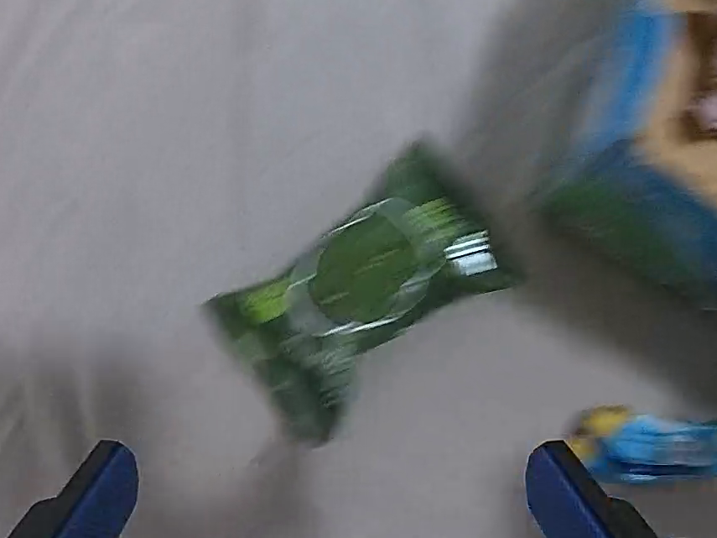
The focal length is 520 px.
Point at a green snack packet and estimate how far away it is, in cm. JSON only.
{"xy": [368, 281], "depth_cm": 23.0}
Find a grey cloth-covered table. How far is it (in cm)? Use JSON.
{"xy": [125, 63], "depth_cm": 26.8}
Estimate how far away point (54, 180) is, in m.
0.260
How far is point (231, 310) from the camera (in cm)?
24.9
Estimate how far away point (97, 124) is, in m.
0.264
